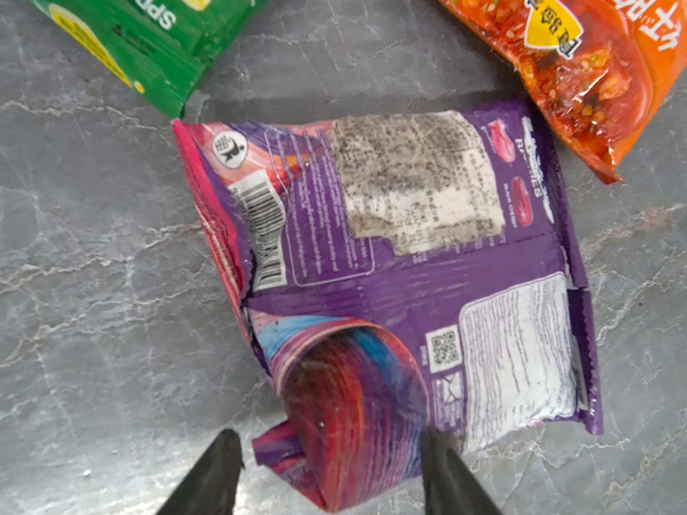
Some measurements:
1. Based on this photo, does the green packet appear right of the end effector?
No
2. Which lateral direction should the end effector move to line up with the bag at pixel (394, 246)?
Right
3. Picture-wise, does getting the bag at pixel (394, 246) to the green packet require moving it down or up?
Up
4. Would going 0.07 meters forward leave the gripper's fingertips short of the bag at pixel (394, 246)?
No
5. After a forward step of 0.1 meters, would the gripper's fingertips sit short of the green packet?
No
